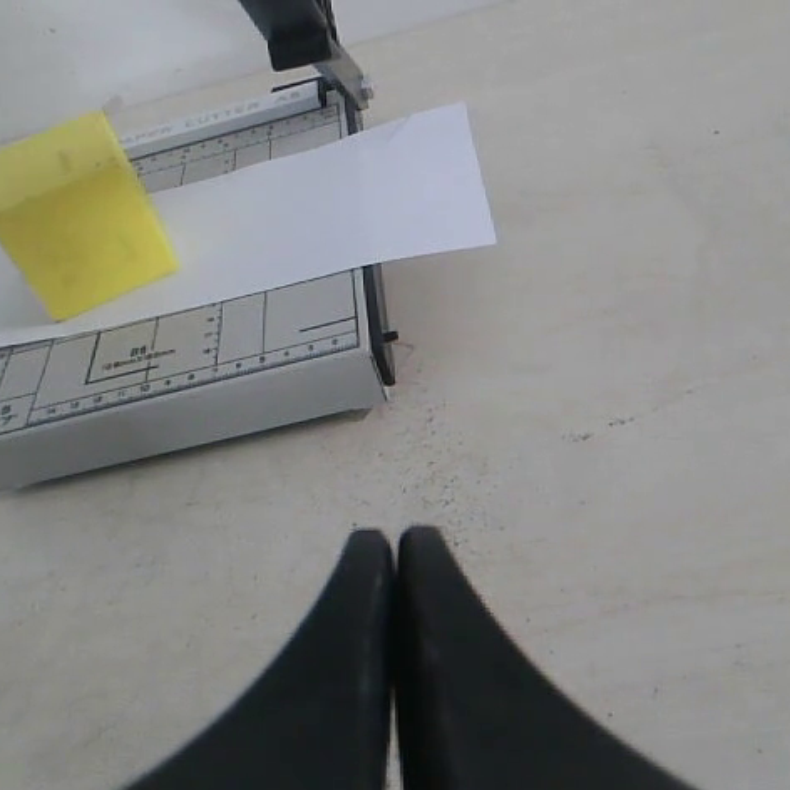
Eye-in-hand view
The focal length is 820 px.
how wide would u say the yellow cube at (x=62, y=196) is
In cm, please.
roughly 6.2 cm
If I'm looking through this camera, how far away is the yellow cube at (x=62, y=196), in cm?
roughly 34.8 cm
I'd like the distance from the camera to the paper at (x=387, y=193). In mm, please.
roughly 387 mm
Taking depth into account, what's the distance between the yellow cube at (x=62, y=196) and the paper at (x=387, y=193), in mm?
roughly 141 mm
